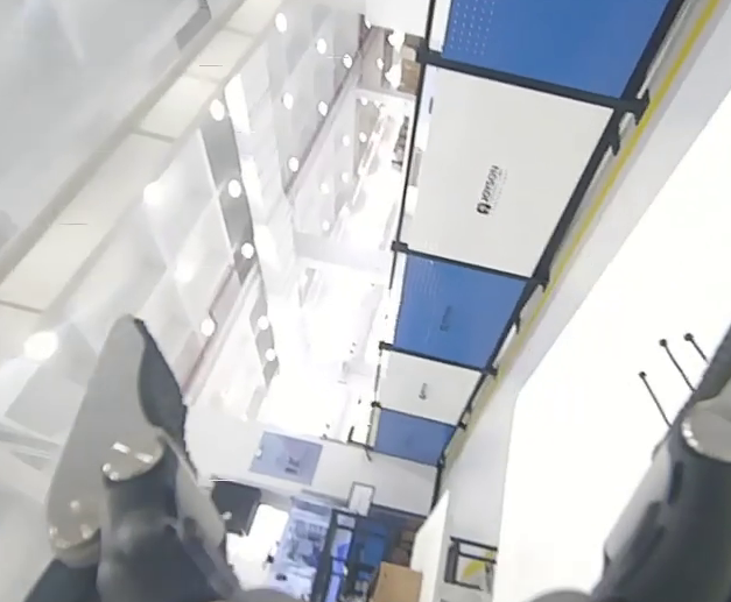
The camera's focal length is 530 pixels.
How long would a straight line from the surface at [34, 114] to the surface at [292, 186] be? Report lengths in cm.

about 202.7 cm

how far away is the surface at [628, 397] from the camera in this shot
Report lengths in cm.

about 51.2 cm

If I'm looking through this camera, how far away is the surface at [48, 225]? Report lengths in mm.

about 3698 mm

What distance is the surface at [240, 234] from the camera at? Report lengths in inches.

about 200.8 in

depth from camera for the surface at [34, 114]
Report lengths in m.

about 3.456 m

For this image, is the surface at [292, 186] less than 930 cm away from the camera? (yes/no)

yes

